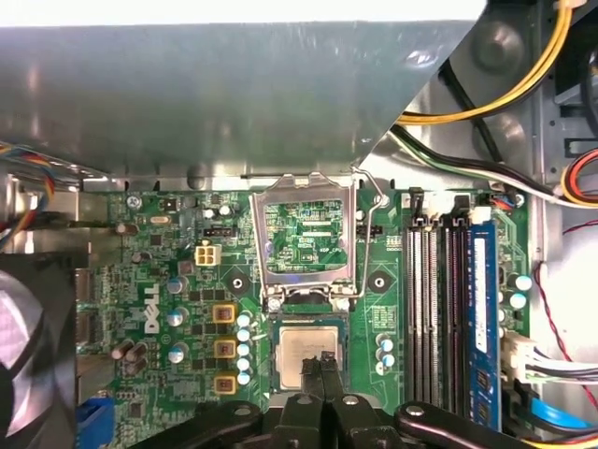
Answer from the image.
**How much farther away does the cpu @ 301,352 sit than point 21,388? I need it in m.**
0.055 m.

**How far is the cpu @ 301,352 located from the green motherboard @ 177,282? I need it in m.**
0.073 m.

**Find out if the green motherboard @ 177,282 is farther than 0.43 m from the camera**
No.

